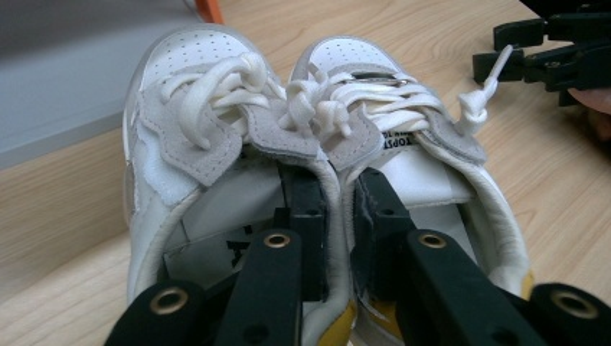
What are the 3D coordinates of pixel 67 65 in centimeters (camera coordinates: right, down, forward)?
(-15.7, -7.1, 20.4)

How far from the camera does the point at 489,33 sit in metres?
0.325

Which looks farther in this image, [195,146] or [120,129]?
[120,129]

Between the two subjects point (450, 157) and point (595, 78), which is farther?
point (595, 78)

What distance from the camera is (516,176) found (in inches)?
9.48

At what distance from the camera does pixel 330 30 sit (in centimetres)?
28.1

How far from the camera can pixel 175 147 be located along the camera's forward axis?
0.296 feet

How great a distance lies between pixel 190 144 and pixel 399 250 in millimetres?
63

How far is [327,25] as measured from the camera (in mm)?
283

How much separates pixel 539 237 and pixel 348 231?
19.9 centimetres

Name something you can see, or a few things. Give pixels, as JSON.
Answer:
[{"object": "knotted white laces", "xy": [317, 108]}]

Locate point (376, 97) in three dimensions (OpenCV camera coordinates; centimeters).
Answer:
(2.5, -2.6, 10.8)

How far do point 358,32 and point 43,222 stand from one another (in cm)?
27.2

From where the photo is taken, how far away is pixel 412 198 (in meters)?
0.103

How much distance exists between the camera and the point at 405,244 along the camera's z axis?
0.071 m

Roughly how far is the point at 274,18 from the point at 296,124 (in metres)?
0.217

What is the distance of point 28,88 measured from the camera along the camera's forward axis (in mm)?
192

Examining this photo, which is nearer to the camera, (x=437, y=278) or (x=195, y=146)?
(x=437, y=278)
